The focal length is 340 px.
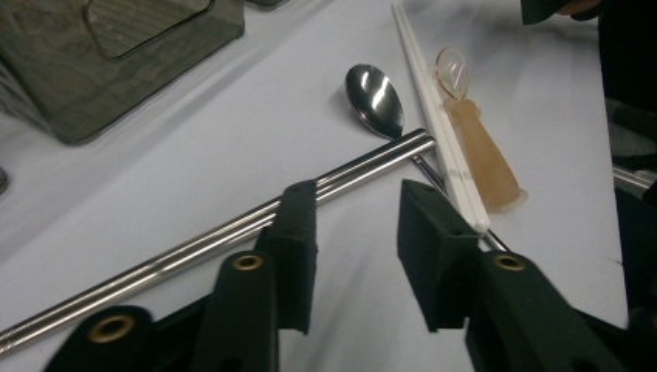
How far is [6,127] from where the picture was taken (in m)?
0.17

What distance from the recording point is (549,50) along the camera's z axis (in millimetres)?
288

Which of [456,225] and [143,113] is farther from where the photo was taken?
[143,113]

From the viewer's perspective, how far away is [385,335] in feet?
0.43

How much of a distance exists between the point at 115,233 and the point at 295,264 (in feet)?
0.36

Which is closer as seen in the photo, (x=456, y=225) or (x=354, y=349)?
(x=456, y=225)

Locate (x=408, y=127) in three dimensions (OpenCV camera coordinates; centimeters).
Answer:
(4.9, -3.6, 20.7)

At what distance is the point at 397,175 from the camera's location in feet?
0.60

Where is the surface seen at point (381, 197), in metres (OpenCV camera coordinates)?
(0.027, 0.006, 0.172)

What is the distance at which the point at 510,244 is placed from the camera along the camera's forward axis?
162 mm

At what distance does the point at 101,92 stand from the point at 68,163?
39mm

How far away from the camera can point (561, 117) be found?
0.23 m

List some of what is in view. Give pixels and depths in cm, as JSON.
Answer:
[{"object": "steel spoon", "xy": [374, 89], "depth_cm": 20.6}, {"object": "steel chopsticks", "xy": [233, 233], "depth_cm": 15.1}]

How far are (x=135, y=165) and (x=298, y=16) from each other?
0.19 metres

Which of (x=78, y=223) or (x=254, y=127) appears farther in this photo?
(x=254, y=127)

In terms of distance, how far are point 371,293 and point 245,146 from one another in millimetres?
102

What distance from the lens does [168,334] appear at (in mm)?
62

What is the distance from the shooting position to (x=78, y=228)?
0.14 metres
